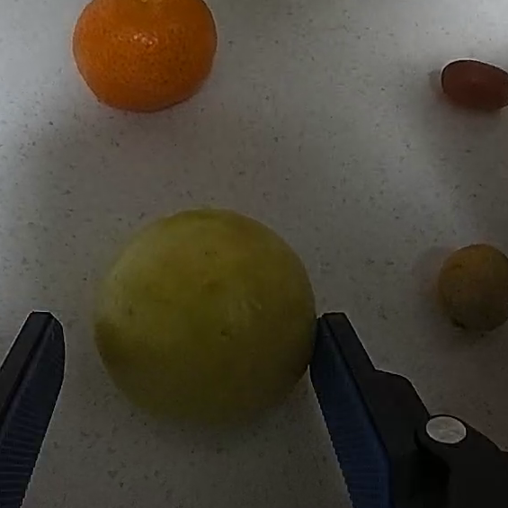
To reach the horizontal middle of the picture, the small yellow fruit at (478, 286) must slide left.
Left/right direction to push the yellow-green fruit at (203, 313) to the small yellow fruit at (478, 286): right.
